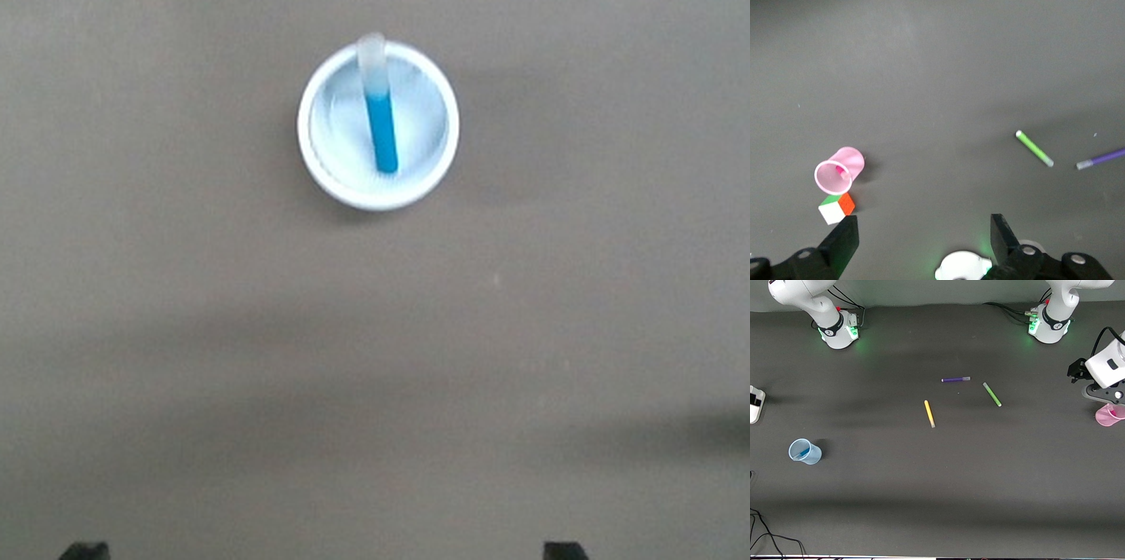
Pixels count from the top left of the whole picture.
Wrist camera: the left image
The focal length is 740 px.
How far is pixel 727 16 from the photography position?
487mm

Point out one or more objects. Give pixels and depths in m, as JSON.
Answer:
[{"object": "marker", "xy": [380, 133], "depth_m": 0.466}]

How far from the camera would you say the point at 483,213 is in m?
0.53

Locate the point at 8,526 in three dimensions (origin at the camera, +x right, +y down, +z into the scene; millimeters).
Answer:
(-312, 211, 610)

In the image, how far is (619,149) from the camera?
0.51 metres

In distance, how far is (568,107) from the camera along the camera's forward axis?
0.51 meters

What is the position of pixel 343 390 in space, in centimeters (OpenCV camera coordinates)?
(-2.4, 8.5, 56.5)

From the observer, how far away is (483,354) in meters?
0.55

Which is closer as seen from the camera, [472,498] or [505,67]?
[505,67]

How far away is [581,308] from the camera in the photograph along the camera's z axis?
0.54 m

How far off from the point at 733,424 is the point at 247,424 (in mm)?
374

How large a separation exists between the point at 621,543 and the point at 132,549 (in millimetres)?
406

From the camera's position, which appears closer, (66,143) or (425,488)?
(66,143)

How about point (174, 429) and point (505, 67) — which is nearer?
point (505, 67)

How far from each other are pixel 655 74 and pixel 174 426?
0.44 m

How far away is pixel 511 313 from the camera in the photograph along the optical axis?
1.786ft

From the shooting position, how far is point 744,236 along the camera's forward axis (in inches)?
20.61

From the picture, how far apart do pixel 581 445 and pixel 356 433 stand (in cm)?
17.5
